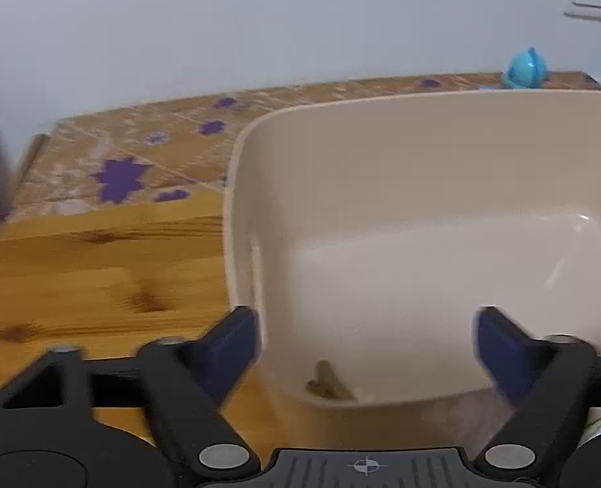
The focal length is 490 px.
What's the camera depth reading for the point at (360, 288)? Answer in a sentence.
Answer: The distance between the lens and the point at (360, 288) is 34.0 cm.
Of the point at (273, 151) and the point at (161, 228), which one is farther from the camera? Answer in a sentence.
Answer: Of the pair the point at (161, 228) and the point at (273, 151), the one farther out is the point at (161, 228).
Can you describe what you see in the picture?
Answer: My gripper is over the near edge of a large beige tub with a small brownish object in it, on a wooden table with a purple-patterned strip along the back.
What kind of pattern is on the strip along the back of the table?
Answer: Purple star or flower shapes
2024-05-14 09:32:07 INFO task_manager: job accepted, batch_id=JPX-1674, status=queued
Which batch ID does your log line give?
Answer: The batch ID in the log is JPX-1674.
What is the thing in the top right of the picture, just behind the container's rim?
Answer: A small, rounded blue object
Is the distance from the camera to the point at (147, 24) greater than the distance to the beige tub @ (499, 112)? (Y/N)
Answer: Y
